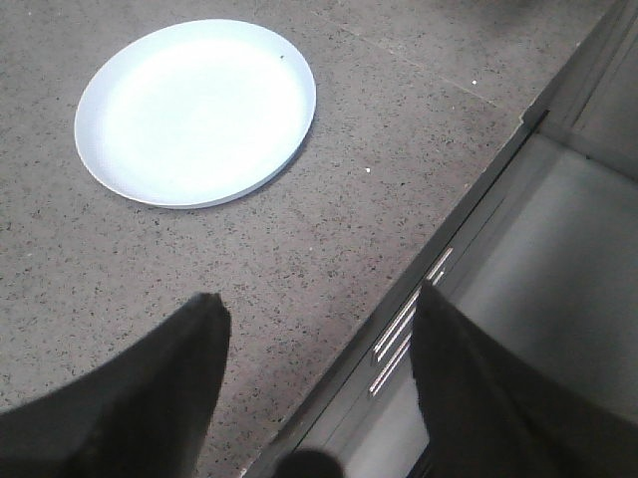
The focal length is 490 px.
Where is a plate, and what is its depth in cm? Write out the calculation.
Location: (191, 119)
Edges: (76, 114), (313, 114)
Apparent span = 313 - 76 = 237 px
Real span ~ 18.2 cm
Distance = focal length * real span / apparent span = 490 * 18.2 / 237 = 37.6 cm
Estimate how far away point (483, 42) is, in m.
0.41
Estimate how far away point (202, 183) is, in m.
0.36
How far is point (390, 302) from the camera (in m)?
0.33
